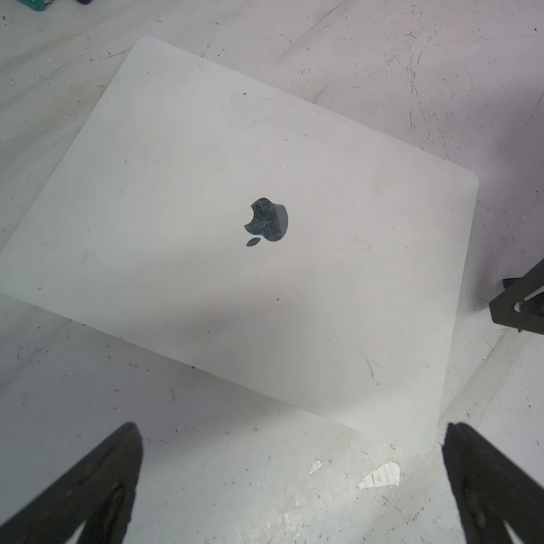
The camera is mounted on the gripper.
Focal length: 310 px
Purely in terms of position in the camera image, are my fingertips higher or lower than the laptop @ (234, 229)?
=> lower
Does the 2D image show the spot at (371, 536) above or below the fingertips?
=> below
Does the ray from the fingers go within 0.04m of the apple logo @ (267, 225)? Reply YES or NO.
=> YES
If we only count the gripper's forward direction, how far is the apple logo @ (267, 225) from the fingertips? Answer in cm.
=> approx. 15.0cm
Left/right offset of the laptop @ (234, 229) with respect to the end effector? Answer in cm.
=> left 4.6cm
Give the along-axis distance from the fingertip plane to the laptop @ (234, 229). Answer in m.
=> approx. 0.145m
